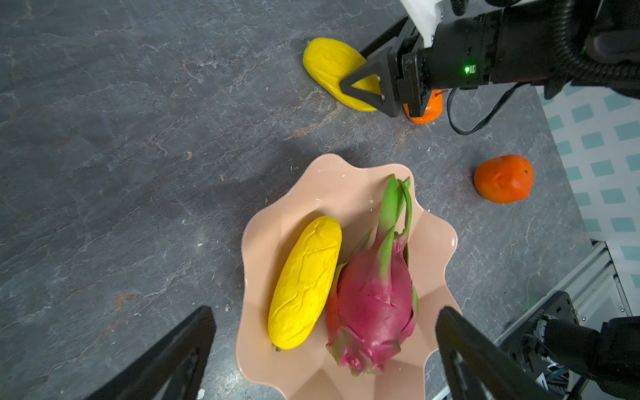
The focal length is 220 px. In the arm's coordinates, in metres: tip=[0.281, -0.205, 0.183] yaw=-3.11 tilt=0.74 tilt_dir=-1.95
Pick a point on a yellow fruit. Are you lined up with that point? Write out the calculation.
Yellow fruit: at (303, 286)
Where the gripper would land if lowered straight down: (270, 276)
Offset right in the picture ~ 0.026 m
Offset up in the picture ~ -0.006 m
Picture right, in the arm's axes = (cos(yaw), sin(yaw)) = (cos(-3.11), sin(-3.11)) = (-1.000, -0.032)
Picture up, in the arm's axes = (-sin(yaw), cos(yaw)) = (0.032, -1.000)
Move = offset right * picture right + offset up * picture up = 0.026 * (-1.000, -0.032) + (-0.006) * (0.032, -1.000) = (-0.026, 0.005) m
Target = tip + move = (0.281, -0.205) + (-0.026, 0.005) = (0.255, -0.200) m
Length of the move = sqrt((-0.026)**2 + 0.005**2) = 0.026 m
Lined up (within 0.02 m)? 0.026 >= 0.02, so no
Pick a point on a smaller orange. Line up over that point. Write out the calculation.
Smaller orange: at (503, 177)
Where the gripper would land if lowered straight down: (270, 276)
Offset right in the picture ~ 0.346 m
Offset up in the picture ~ 0.122 m
Picture right, in the arm's axes = (cos(yaw), sin(yaw)) = (cos(-3.11), sin(-3.11)) = (-1.000, -0.032)
Picture up, in the arm's axes = (-sin(yaw), cos(yaw)) = (0.032, -1.000)
Move = offset right * picture right + offset up * picture up = 0.346 * (-1.000, -0.032) + 0.122 * (0.032, -1.000) = (-0.342, -0.133) m
Target = tip + move = (0.281, -0.205) + (-0.342, -0.133) = (-0.061, -0.338) m
Length of the move = sqrt((-0.342)**2 + (-0.133)**2) = 0.367 m
Lined up to begin with (within 0.02 m)? 0.367 >= 0.02, so no
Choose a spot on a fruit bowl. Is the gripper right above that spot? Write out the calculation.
Fruit bowl: at (338, 190)
Where the gripper would land if lowered straight down: (270, 276)
Offset right in the picture ~ 0.073 m
Offset up in the picture ~ 0.087 m
Picture right, in the arm's axes = (cos(yaw), sin(yaw)) = (cos(-3.11), sin(-3.11)) = (-1.000, -0.032)
Picture up, in the arm's axes = (-sin(yaw), cos(yaw)) = (0.032, -1.000)
Move = offset right * picture right + offset up * picture up = 0.073 * (-1.000, -0.032) + 0.087 * (0.032, -1.000) = (-0.070, -0.089) m
Target = tip + move = (0.281, -0.205) + (-0.070, -0.089) = (0.211, -0.294) m
Length of the move = sqrt((-0.070)**2 + (-0.089)**2) = 0.113 m
Lined up (within 0.02 m)? 0.113 >= 0.02, so no
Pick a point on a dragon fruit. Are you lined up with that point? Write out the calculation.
Dragon fruit: at (372, 302)
Where the gripper would land if lowered straight down: (270, 276)
Offset right in the picture ~ 0.083 m
Offset up in the picture ~ -0.019 m
Picture right, in the arm's axes = (cos(yaw), sin(yaw)) = (cos(-3.11), sin(-3.11)) = (-1.000, -0.032)
Picture up, in the arm's axes = (-sin(yaw), cos(yaw)) = (0.032, -1.000)
Move = offset right * picture right + offset up * picture up = 0.083 * (-1.000, -0.032) + (-0.019) * (0.032, -1.000) = (-0.084, 0.016) m
Target = tip + move = (0.281, -0.205) + (-0.084, 0.016) = (0.197, -0.189) m
Length of the move = sqrt((-0.084)**2 + 0.016**2) = 0.086 m
Lined up (within 0.02 m)? 0.086 >= 0.02, so no
